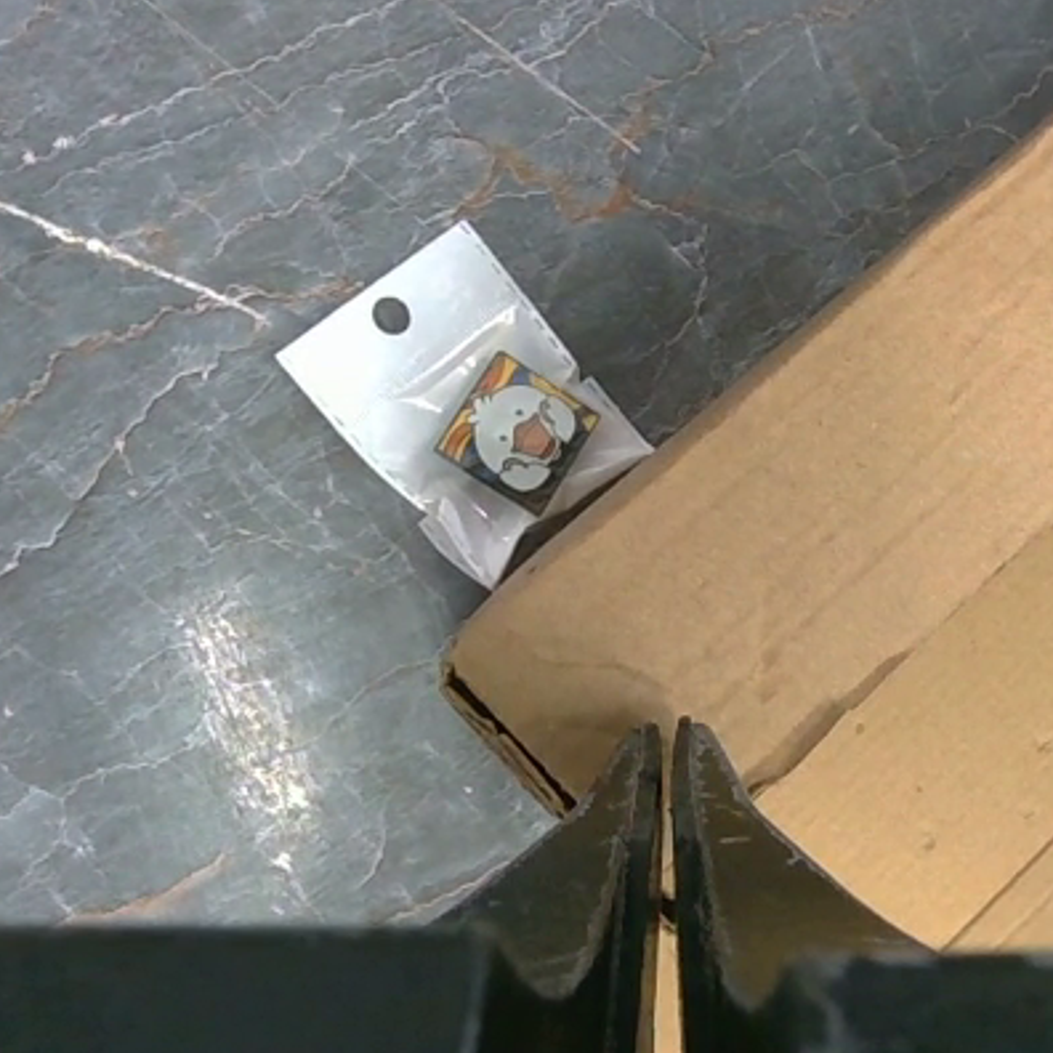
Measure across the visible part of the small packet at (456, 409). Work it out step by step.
True size ≈ 4.9 cm
Edges: (380, 474), (551, 330)
Size in pixels = √((551 − 380)² + (474 − 330)²) = 224 px
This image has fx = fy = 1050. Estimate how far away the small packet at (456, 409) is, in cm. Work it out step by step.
Depth = focal length × true size / size in pixels = 1050 × 4.9 / 224 = 23.0 cm
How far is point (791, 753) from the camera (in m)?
0.159
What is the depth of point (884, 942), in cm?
7.6
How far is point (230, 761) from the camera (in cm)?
22.3
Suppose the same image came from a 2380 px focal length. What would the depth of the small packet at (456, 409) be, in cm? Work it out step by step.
Depth = focal length × true size / size in pixels = 2380 × 4.9 / 224 = 52.1 cm
